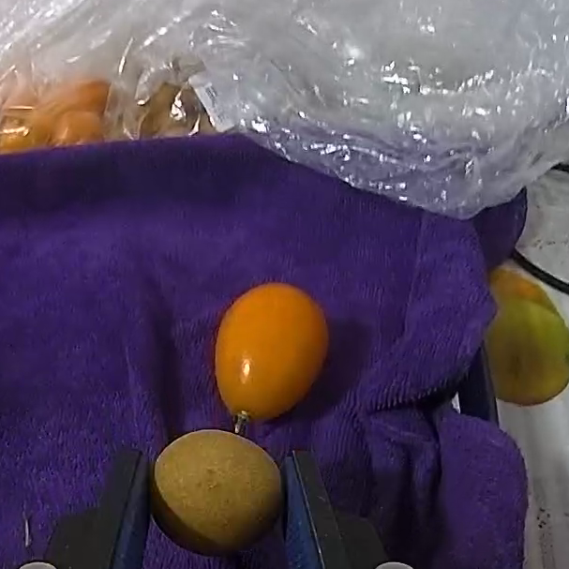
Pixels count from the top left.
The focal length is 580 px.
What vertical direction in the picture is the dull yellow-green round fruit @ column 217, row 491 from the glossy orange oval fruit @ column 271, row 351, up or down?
Down

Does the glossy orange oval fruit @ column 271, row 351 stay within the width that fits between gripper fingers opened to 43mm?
Yes

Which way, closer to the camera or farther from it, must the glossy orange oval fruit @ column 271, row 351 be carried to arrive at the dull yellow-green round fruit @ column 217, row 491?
Closer

